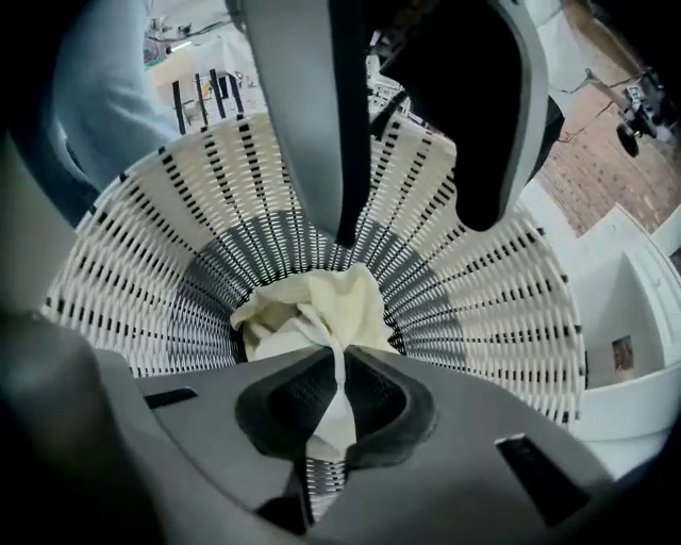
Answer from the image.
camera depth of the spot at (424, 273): 24 cm
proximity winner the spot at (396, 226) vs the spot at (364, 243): the spot at (396, 226)
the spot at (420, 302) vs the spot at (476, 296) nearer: the spot at (476, 296)
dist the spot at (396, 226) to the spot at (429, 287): 11 cm
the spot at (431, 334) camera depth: 24 cm
